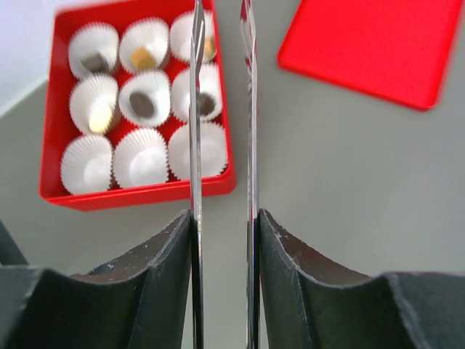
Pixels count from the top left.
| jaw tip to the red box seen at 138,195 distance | 17.2 centimetres |
